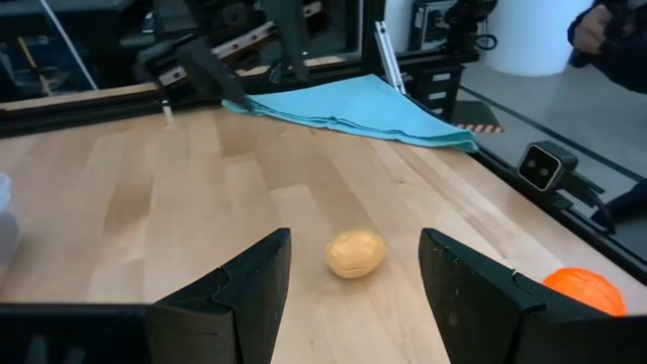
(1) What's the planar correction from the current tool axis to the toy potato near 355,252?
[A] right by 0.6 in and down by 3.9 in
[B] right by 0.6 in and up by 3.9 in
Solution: A
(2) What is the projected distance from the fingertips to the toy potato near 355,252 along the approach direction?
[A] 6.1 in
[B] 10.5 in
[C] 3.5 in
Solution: A
